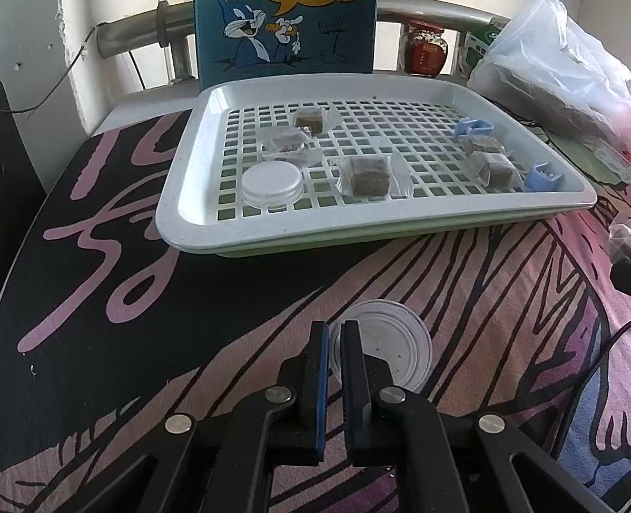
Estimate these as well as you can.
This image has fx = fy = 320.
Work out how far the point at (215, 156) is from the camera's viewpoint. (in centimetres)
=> 23.9 cm
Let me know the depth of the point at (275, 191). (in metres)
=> 0.188 m
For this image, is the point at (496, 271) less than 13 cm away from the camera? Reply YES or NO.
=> NO
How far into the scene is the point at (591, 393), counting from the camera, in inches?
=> 4.5 in
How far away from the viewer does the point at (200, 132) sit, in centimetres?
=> 22.2 cm
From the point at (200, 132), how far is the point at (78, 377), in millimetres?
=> 186 mm
